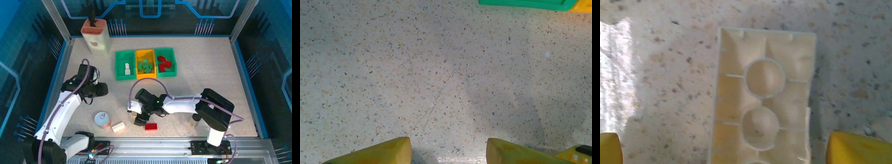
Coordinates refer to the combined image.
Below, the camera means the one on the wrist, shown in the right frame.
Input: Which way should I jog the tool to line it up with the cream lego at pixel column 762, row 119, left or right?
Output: right
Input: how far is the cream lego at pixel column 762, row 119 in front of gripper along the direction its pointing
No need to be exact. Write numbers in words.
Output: two centimetres
